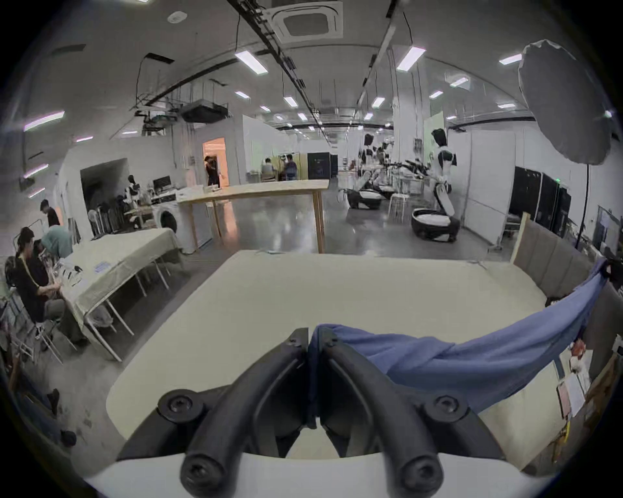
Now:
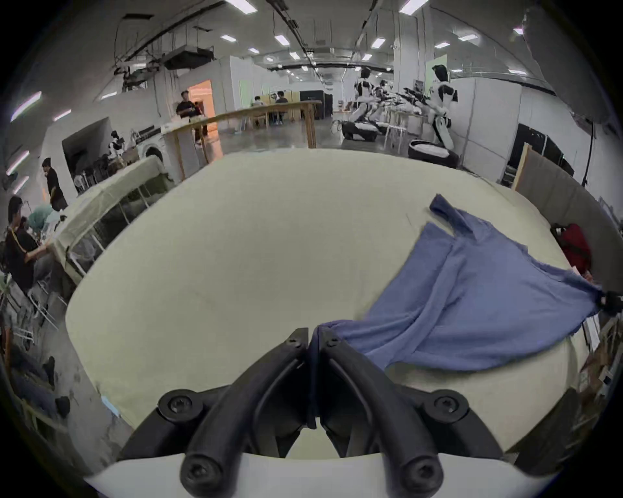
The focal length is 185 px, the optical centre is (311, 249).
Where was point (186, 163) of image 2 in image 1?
[198, 231]
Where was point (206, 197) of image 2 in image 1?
[227, 322]
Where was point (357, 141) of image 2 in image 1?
[361, 210]
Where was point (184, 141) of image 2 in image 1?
[198, 210]
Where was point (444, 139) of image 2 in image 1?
[445, 205]
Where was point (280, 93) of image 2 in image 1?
[289, 156]
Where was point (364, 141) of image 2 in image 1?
[369, 210]
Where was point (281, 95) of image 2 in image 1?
[290, 158]
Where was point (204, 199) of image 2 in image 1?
[226, 324]
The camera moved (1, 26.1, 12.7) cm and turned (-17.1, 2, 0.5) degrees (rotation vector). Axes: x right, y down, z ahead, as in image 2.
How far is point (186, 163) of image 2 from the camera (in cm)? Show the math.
Match in image 1: (198, 231)
Lens distortion: too large to triangulate
Depth ≈ 187.4 cm
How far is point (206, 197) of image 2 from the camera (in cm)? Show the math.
Match in image 1: (227, 322)
Lens distortion: too large to triangulate
Depth ≈ 53.7 cm
